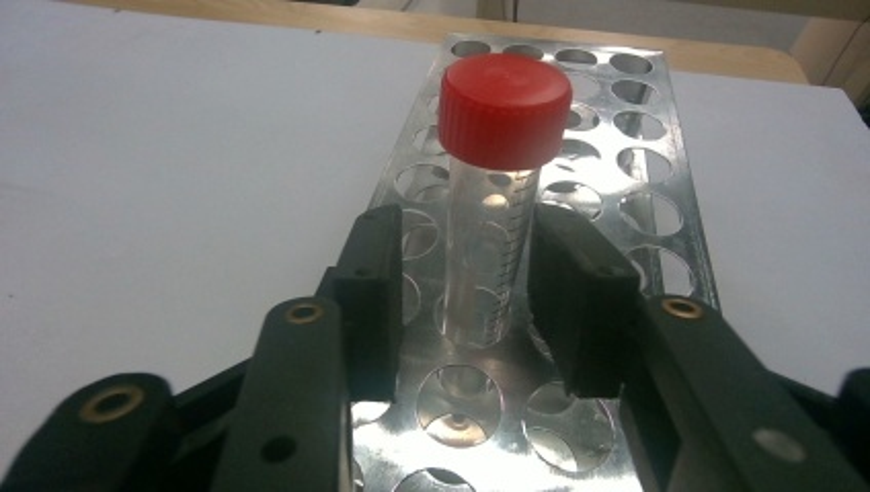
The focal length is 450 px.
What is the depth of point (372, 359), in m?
0.07
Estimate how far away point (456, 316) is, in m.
0.09
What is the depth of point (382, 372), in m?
0.07
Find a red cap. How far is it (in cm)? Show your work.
Location: (505, 93)
Edges: (440, 111), (567, 111)
Size in pixels = 567 - 440 = 127 px
Physical size: about 1.8 cm
Distance = focal length * physical size / size in pixels = 450 * 1.8 / 127 = 6.4 cm
